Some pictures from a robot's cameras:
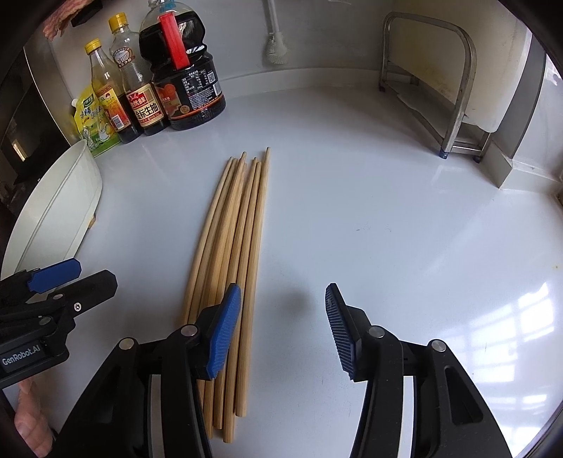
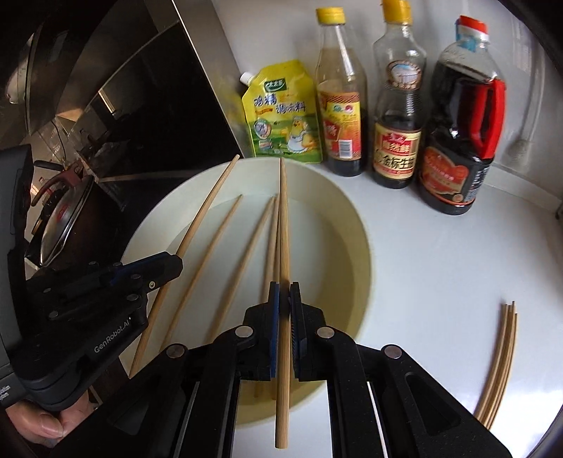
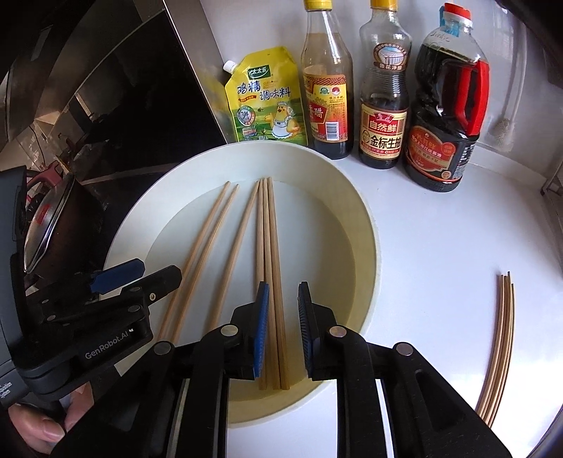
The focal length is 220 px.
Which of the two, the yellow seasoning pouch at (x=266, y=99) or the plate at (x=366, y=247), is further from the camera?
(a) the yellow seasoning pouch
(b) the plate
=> (a) the yellow seasoning pouch
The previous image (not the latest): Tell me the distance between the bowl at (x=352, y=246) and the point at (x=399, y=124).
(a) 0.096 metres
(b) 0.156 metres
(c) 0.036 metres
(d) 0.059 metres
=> (b) 0.156 metres
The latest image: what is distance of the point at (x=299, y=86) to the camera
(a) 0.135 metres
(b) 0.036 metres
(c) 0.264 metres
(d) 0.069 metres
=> (c) 0.264 metres
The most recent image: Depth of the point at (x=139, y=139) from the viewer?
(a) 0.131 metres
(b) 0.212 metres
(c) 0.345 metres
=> (c) 0.345 metres
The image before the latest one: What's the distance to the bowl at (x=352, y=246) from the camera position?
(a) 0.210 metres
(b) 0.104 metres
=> (a) 0.210 metres
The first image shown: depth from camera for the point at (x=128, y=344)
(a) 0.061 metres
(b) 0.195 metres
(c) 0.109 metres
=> (a) 0.061 metres
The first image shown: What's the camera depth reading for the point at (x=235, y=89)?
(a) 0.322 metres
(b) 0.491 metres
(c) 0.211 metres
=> (a) 0.322 metres
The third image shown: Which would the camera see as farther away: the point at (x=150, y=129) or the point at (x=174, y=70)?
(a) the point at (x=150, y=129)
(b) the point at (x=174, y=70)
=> (a) the point at (x=150, y=129)
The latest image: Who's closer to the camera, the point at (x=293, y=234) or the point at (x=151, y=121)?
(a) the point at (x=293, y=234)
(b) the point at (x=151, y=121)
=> (a) the point at (x=293, y=234)
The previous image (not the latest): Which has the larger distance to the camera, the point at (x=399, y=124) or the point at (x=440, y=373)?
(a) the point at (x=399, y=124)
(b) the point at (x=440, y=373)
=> (a) the point at (x=399, y=124)
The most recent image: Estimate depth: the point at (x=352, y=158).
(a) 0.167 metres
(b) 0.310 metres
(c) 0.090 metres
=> (b) 0.310 metres
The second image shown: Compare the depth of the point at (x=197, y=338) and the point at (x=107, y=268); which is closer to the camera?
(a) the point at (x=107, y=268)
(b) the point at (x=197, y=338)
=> (a) the point at (x=107, y=268)
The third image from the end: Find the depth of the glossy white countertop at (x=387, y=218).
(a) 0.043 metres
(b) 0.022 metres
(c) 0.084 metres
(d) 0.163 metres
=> (d) 0.163 metres
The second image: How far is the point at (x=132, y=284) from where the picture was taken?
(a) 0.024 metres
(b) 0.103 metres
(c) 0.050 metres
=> (b) 0.103 metres
